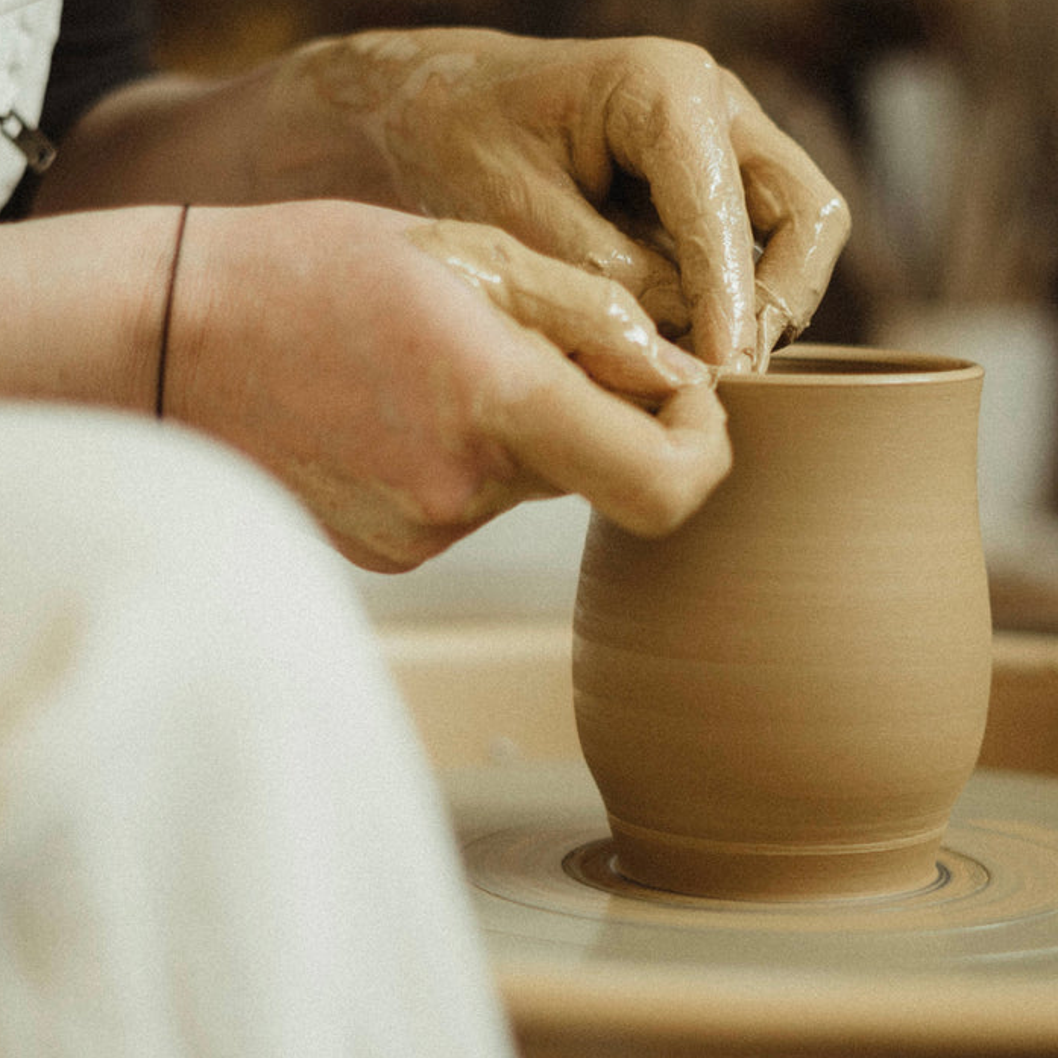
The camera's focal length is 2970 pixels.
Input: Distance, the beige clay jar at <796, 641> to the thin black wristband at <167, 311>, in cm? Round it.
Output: Close to 19 cm.
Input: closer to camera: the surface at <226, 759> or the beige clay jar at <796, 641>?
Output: The surface at <226, 759>, it seems.
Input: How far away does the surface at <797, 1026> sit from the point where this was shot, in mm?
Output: Roughly 581 mm from the viewpoint.
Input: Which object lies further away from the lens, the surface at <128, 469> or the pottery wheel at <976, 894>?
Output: The pottery wheel at <976, 894>, by depth.
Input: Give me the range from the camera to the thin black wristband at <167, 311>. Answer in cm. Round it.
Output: It's roughly 72 cm from the lens.
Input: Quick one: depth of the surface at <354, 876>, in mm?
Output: It's roughly 574 mm from the lens.
